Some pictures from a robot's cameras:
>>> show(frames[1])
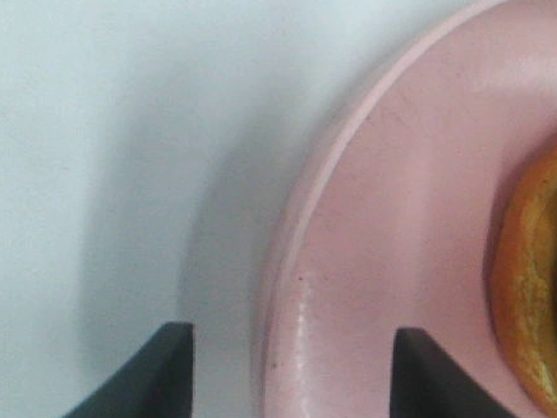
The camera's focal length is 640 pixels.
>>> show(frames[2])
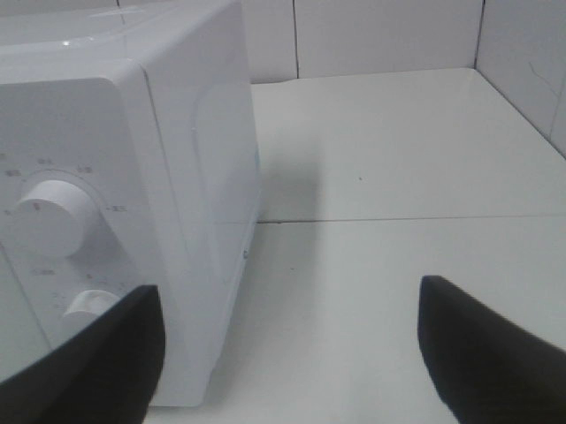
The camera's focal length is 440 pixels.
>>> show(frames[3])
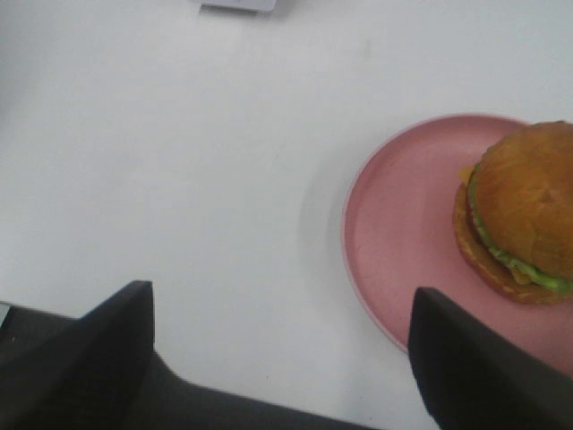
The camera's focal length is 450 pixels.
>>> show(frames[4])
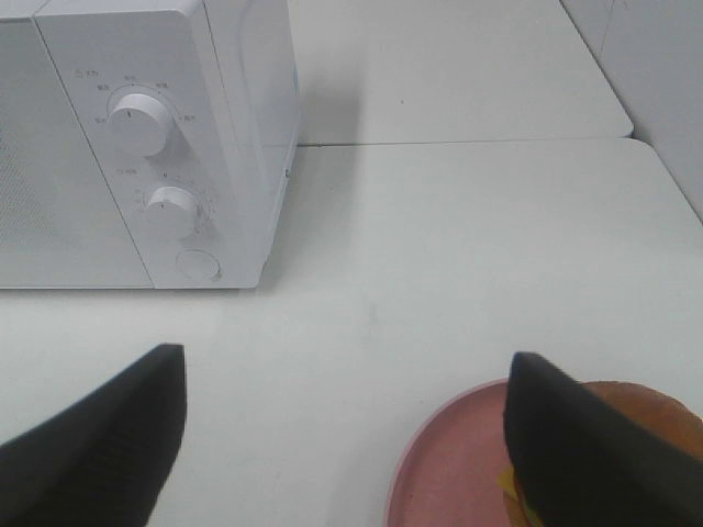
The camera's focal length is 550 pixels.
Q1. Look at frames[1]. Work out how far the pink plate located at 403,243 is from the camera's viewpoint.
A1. 18 cm.

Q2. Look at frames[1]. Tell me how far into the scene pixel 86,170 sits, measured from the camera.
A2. 14 cm.

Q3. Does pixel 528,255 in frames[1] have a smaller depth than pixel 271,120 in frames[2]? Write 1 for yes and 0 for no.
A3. 1

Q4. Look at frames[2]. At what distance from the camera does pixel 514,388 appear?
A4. 8 cm.

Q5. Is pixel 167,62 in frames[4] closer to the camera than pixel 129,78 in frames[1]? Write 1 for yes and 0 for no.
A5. 0

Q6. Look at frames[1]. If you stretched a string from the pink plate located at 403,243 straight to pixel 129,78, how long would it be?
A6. 8 cm.

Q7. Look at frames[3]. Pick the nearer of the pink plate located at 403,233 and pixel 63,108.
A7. The pink plate located at 403,233.

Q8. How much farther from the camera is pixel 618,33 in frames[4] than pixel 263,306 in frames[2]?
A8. 31 cm.

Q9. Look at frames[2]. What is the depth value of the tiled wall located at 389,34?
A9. 86 cm.

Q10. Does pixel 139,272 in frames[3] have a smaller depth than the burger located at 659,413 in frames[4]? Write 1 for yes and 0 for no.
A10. 0

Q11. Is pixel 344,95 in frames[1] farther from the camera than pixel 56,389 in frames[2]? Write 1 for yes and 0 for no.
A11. 1

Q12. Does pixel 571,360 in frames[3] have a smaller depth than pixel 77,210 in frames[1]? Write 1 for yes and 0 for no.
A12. 0

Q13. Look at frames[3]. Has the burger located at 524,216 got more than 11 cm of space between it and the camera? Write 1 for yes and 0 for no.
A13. 1

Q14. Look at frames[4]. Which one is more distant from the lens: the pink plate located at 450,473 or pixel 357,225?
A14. Pixel 357,225.

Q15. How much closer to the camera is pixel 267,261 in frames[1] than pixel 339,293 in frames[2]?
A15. 24 cm.

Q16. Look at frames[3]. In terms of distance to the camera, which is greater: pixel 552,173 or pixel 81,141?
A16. Pixel 81,141.

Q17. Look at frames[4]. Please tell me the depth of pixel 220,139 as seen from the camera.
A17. 38 cm.

